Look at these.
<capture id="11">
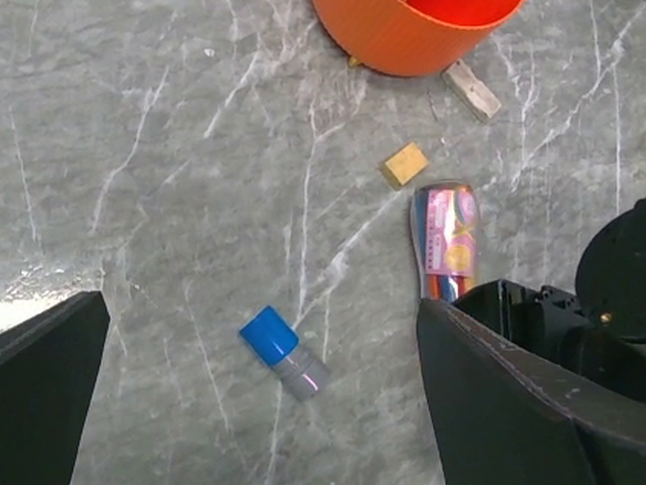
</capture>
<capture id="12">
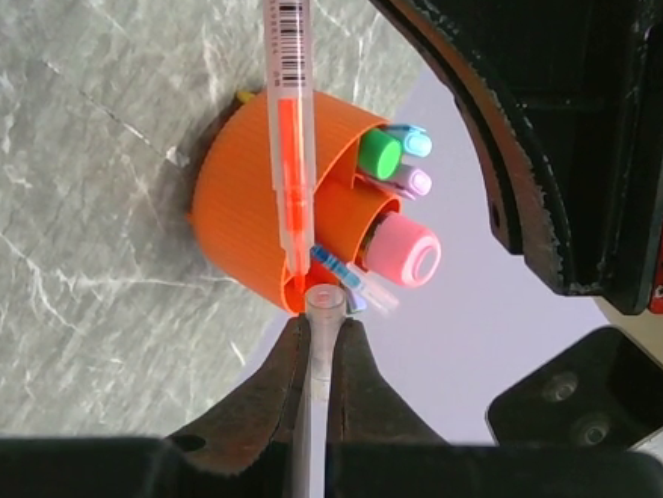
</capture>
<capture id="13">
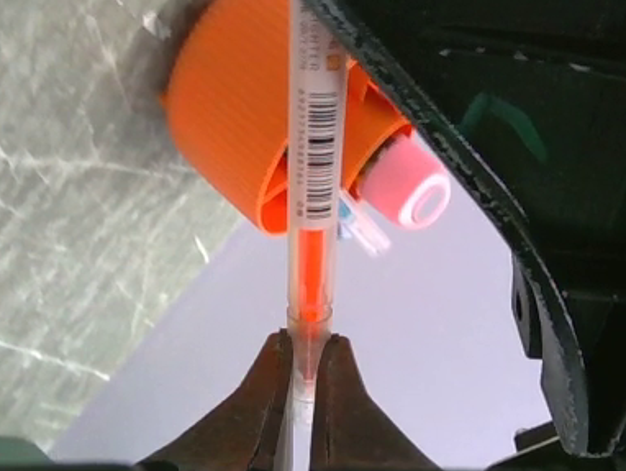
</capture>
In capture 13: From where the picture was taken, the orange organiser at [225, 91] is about 13 inches away.
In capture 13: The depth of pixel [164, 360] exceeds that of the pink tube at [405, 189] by 11 inches.
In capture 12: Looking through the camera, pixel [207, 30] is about 14 inches away.
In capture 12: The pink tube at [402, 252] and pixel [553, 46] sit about 11 inches from each other.
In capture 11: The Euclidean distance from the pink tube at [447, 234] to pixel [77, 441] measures 13 inches.
